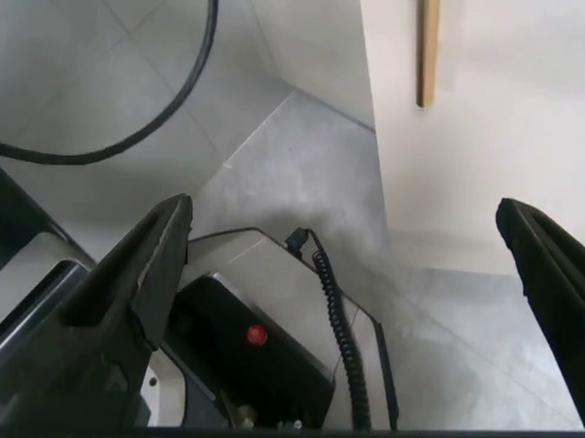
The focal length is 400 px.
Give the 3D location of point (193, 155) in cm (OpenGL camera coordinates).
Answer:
(-21.7, 14.1, -90.1)

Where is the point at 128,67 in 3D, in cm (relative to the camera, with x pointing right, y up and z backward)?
(-27.2, 25.4, -68.8)

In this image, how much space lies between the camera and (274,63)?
0.897 m

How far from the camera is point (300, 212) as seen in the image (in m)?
0.893

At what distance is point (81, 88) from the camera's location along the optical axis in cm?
65.8

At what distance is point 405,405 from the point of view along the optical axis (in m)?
0.697

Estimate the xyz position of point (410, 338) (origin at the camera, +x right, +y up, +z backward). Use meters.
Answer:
(0.219, -0.223, -0.732)

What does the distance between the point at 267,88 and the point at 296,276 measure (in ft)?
1.687

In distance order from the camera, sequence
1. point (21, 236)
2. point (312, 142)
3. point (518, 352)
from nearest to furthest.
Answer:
1. point (21, 236)
2. point (518, 352)
3. point (312, 142)

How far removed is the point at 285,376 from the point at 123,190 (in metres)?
0.514

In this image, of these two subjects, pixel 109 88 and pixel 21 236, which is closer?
pixel 21 236

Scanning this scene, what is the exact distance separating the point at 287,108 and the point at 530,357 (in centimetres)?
74.3

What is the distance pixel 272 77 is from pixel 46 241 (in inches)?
24.22

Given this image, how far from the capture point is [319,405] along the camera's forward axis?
521mm

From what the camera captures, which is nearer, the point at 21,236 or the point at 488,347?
the point at 21,236

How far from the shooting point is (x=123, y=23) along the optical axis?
640mm

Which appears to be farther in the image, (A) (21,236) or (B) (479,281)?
(B) (479,281)

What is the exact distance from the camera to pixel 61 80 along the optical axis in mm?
633

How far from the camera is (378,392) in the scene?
51.6 centimetres

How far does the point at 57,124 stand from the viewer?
67.0 centimetres

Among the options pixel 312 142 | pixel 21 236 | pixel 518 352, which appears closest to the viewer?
pixel 21 236

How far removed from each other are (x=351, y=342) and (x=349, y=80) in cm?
50.0

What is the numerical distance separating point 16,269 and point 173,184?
0.490 m
